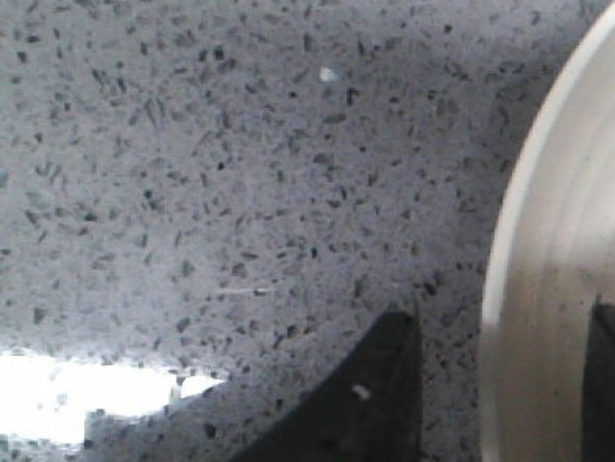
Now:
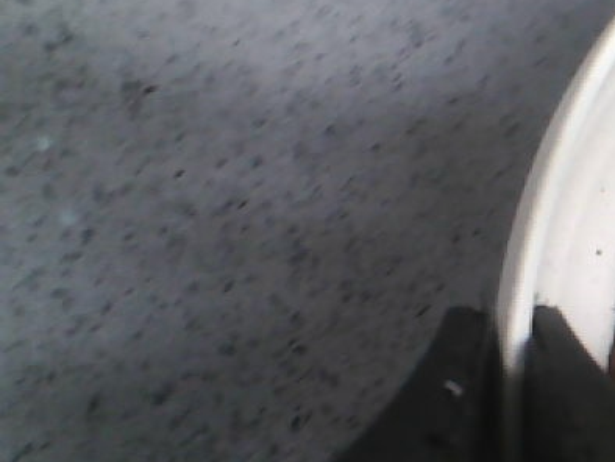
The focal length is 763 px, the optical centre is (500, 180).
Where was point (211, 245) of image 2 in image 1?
[484, 115]
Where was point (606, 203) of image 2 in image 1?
moved
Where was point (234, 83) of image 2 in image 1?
out of view
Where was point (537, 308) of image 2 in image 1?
on the gripper
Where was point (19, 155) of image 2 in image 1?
out of view
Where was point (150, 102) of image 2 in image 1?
out of view
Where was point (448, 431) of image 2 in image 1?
on the gripper
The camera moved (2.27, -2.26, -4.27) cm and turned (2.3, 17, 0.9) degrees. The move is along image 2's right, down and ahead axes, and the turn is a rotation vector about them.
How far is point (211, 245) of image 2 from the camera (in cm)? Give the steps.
Match in image 1: (484, 115)
Lens distortion: small
With the camera's turn undone = (484, 115) rotated by (-2.3, -17, -0.9) degrees = (249, 146)
Shift in y = 146 - 245 = -99 px
Pixels from centre = 146 - 180 = -34 px
Depth = (focal length × move down - pixels from centre × move ahead) / shift = (763 × (-2.26) - (-34) × (-4.27)) / (-99) = (-1724.38 - 145.18) / (-99) = -1869.56 / (-99) = 18.9 cm
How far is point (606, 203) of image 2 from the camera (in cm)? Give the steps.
Match in image 1: it moved, so can't triangulate
Estimated depth ≈ 15.6 cm
